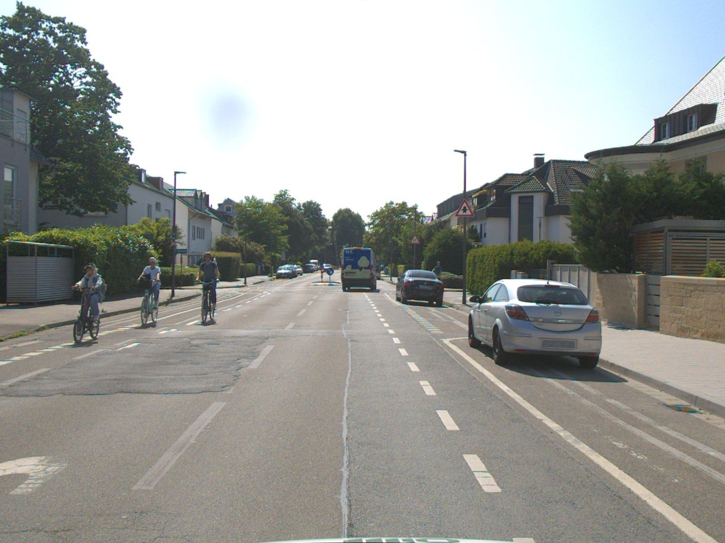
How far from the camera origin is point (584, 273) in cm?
2409

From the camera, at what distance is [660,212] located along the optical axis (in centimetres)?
2203

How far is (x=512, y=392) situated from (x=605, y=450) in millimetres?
2741

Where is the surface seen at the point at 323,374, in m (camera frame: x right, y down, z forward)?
(-0.55, 1.38, 10.25)

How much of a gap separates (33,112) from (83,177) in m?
7.47

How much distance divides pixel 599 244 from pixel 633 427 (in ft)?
46.6

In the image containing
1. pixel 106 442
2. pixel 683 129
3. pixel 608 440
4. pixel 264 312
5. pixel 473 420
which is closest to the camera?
pixel 106 442

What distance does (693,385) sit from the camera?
9645 millimetres

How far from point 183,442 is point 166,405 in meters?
1.81

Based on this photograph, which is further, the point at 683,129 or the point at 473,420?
the point at 683,129

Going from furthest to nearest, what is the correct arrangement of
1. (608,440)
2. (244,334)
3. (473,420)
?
1. (244,334)
2. (473,420)
3. (608,440)

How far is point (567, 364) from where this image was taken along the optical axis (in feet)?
39.8

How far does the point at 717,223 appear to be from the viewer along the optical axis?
1898 cm

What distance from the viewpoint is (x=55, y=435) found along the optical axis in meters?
6.48

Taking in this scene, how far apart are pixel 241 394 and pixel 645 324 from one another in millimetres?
13367

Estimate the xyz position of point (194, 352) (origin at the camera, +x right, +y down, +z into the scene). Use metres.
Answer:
(-2.93, 1.34, 12.74)

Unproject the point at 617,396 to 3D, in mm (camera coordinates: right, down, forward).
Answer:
(3250, 1516, 9333)

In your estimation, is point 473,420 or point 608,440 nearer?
point 608,440

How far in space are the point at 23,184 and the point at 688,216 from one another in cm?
2622

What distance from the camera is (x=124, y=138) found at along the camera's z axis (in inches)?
1707

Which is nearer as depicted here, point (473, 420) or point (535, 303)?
point (473, 420)

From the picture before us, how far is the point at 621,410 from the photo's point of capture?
8.38 metres

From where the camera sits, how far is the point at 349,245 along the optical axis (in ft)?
149
